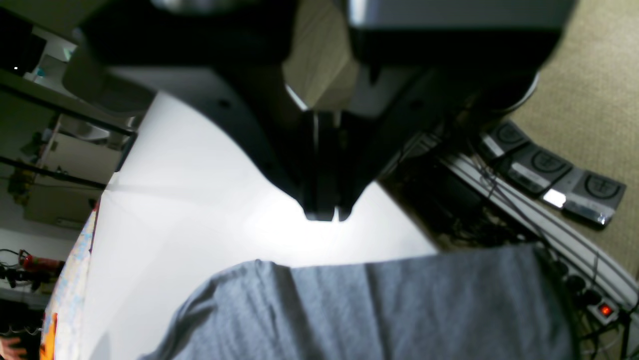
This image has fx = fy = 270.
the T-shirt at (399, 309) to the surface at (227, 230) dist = 9.8 inches
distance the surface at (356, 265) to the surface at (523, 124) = 35.8 inches
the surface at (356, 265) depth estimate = 7.7 inches
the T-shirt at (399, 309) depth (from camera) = 6.6 inches
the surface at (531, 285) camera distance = 5.1 inches
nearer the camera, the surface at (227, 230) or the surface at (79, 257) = the surface at (227, 230)
